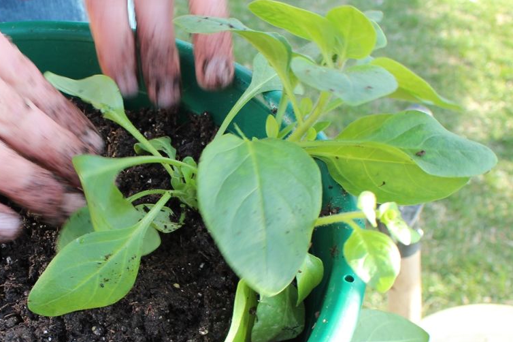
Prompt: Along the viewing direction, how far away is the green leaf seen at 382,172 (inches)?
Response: Around 15.0in

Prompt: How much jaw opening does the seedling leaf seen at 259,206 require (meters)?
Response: Around 0.040m

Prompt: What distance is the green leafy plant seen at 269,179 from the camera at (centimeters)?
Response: Around 35.2cm

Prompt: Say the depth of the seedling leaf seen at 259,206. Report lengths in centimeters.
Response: Around 34.4cm

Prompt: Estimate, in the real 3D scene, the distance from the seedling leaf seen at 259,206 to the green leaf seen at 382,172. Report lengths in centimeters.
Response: Around 6.5cm

